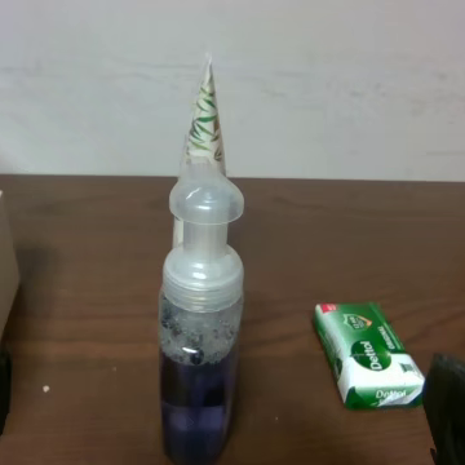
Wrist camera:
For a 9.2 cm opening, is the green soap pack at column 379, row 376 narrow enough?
yes

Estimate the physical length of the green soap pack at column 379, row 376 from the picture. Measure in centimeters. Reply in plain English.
Best guess, 8.4 cm.

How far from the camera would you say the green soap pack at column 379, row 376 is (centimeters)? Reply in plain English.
Roughly 28.1 cm from the viewpoint.

